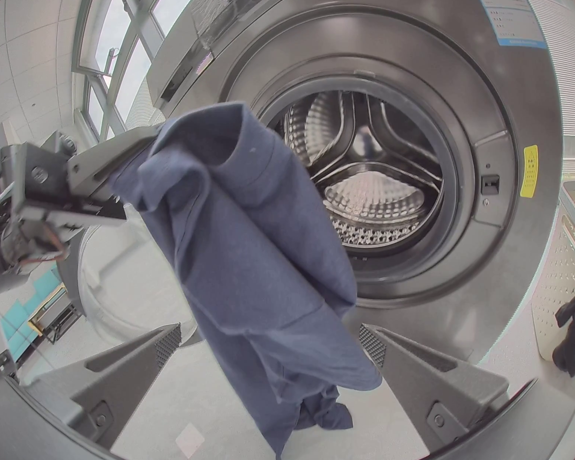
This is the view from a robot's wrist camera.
Q: In this picture, how far from the camera is the point at (419, 158)?
[A] 100 centimetres [B] 41 centimetres [C] 64 centimetres [D] 26 centimetres
A: [B]
Q: closer to camera: the point at (295, 72) or the point at (301, 149)?
[A] the point at (301, 149) [B] the point at (295, 72)
A: [B]
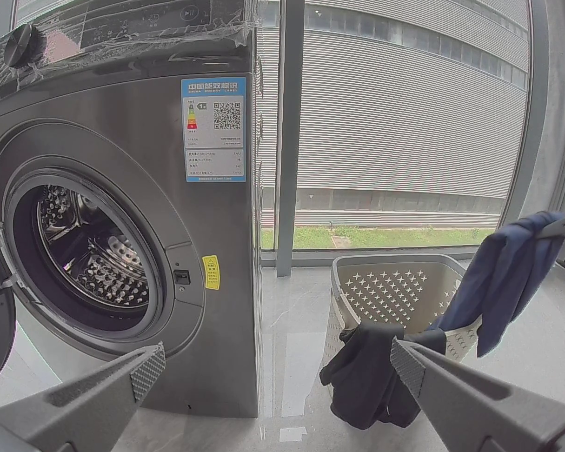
Q: In this picture, how far from the camera is the point at (351, 94)?
[A] 94 centimetres [B] 63 centimetres
A: [A]
Q: closer to camera: the point at (358, 174) or the point at (199, 365)?
[A] the point at (358, 174) [B] the point at (199, 365)
A: [B]
